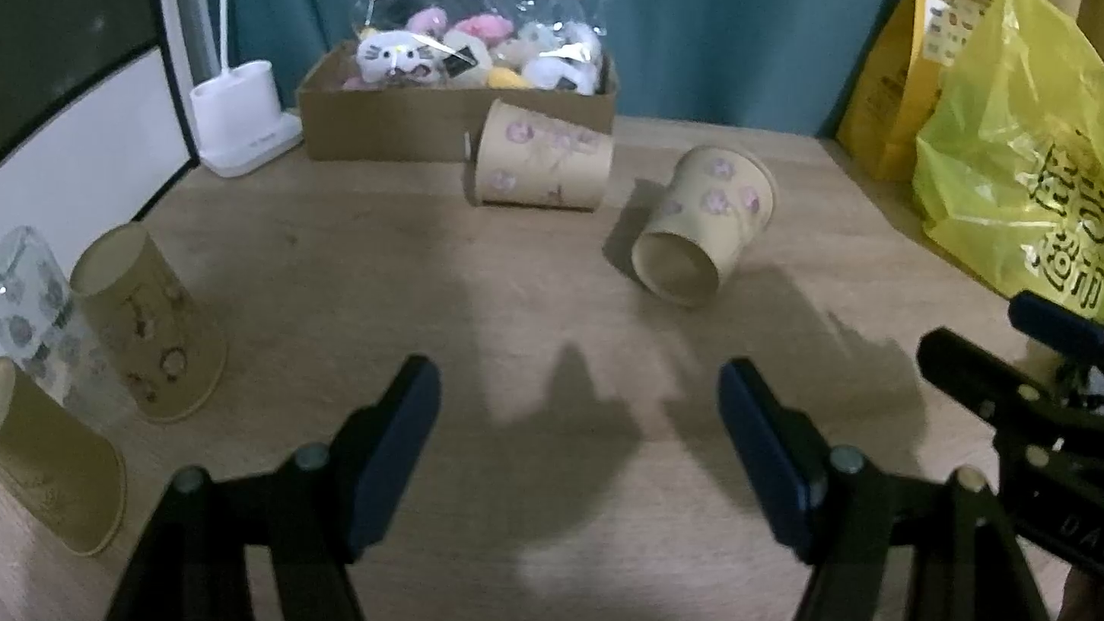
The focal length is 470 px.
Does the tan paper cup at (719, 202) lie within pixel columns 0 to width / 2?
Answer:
No
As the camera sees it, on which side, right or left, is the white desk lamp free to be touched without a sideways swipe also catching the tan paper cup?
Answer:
Left
